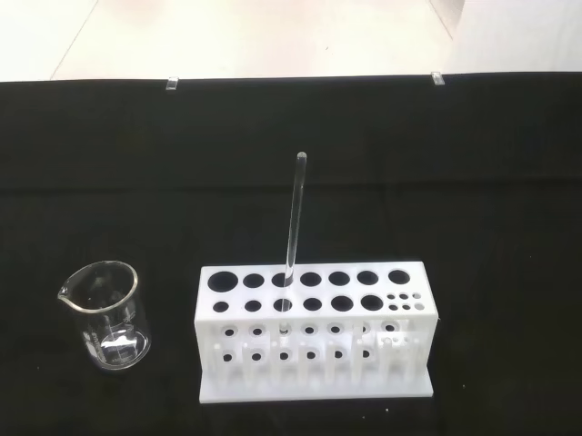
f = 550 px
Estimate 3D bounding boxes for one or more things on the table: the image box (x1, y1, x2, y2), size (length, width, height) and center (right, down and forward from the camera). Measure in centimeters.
1. white test tube rack: [195, 262, 438, 403], [22.4, 9.8, 9.0], [2.3, 11.4, 55.8] cm
2. glass beaker: [57, 261, 151, 371], [7.1, 6.7, 9.8], [-18.3, 10.0, 56.8] cm

